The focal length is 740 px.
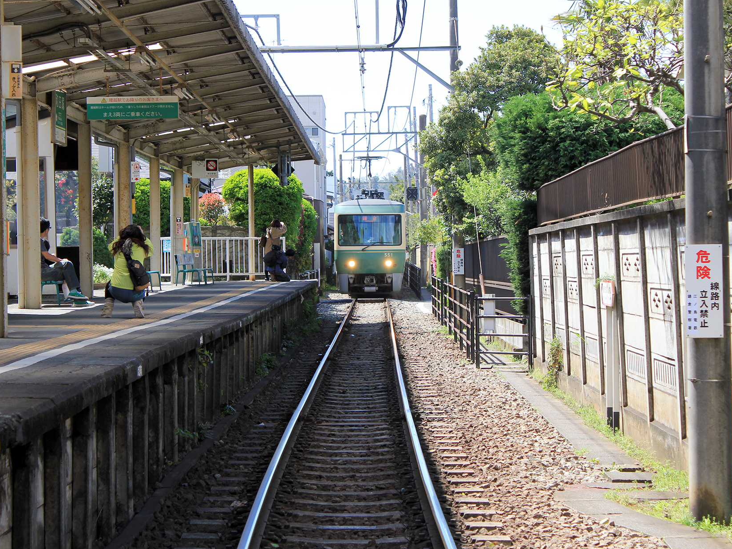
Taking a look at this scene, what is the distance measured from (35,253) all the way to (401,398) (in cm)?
536

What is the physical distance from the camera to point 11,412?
3320 millimetres

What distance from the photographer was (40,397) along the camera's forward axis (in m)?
3.66

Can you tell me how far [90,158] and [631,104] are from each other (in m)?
8.28

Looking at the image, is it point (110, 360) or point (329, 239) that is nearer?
point (110, 360)

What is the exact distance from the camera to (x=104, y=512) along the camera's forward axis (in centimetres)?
438

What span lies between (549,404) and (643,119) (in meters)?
5.64

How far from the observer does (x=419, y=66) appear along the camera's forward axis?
14.6 m

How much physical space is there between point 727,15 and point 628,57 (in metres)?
1.23

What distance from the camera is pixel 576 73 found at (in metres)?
8.98

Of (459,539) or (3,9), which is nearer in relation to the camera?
(459,539)

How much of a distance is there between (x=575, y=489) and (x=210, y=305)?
21.7 feet

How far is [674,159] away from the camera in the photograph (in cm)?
619

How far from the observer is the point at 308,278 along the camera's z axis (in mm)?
29479

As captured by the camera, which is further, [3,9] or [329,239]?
[329,239]

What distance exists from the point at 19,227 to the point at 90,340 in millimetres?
4262

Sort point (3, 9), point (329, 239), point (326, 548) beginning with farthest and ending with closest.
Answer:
point (329, 239) → point (3, 9) → point (326, 548)

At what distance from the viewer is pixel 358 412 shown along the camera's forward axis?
8.29 metres

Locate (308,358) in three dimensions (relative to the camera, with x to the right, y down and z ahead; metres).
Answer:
(-1.00, 1.45, 12.71)

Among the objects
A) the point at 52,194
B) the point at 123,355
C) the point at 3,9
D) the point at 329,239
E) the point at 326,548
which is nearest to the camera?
the point at 326,548

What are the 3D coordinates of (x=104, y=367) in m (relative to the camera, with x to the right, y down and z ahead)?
(-1.66, 0.59, 4.66)

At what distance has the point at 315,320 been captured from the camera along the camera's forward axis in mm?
18128

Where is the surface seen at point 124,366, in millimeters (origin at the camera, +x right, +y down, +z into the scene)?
(-1552, 591, 4715)
